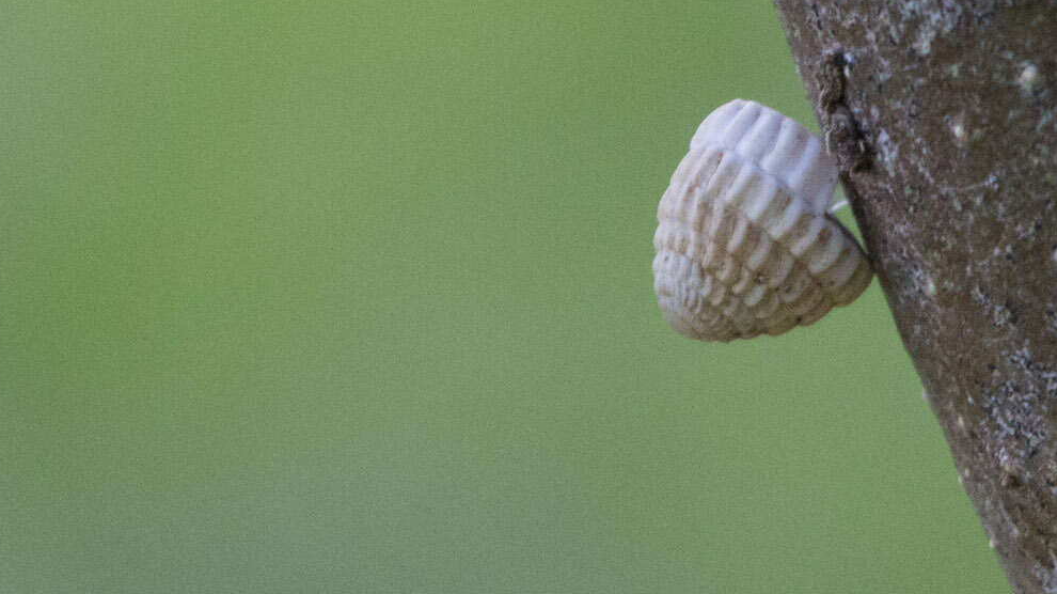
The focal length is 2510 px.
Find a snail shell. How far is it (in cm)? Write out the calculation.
Pixel: (752, 231)
Opposite edges: (745, 333), (758, 103)
Size in the image = sqrt((758 - 745)^2 + (333 - 103)^2) = 230 px
Actual size ≈ 1.3 cm
Distance from the camera = focal length * actual size / size in the image = 2510 * 1.3 / 230 = 14.2 cm
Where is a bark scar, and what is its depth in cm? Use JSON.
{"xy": [840, 115], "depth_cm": 11.8}
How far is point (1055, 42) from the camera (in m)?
0.111
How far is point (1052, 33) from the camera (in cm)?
11.1
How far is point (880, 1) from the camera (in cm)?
11.4
